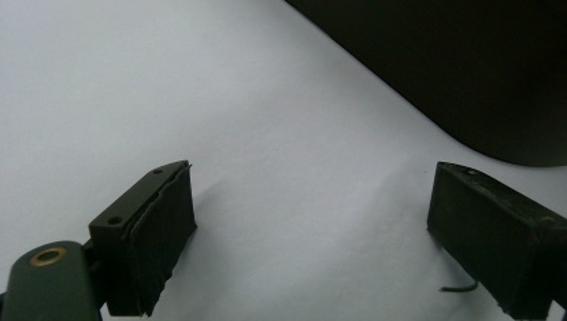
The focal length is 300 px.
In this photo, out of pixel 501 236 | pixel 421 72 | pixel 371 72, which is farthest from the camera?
pixel 371 72

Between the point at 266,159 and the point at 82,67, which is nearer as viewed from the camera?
the point at 266,159

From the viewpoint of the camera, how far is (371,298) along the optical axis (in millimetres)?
91

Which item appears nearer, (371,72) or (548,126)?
(548,126)

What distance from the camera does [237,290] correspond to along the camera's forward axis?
0.09 m

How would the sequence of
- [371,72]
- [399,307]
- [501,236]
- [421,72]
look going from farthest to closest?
[371,72] → [421,72] → [399,307] → [501,236]

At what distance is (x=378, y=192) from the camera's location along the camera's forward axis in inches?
4.22

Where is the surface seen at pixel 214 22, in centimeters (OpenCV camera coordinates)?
(-3.5, -7.0, 15.1)

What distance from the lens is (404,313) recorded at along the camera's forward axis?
0.09m

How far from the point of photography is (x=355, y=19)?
0.12m

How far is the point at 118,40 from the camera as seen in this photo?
14.7 centimetres

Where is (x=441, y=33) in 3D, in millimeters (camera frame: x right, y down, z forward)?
(51, -41, 95)

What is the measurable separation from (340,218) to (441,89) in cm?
6.0

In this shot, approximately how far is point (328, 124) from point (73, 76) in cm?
11.8

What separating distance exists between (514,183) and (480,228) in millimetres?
52

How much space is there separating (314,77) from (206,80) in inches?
1.91

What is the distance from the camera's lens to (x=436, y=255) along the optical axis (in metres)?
0.09

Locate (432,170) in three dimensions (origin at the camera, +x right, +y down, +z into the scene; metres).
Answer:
(0.056, 0.004, 0.111)

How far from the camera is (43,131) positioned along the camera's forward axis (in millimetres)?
112

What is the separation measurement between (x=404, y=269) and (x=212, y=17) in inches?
5.69

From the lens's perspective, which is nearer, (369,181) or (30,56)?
(369,181)

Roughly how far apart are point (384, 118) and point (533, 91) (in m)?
0.05

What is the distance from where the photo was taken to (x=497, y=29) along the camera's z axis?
8.1 cm
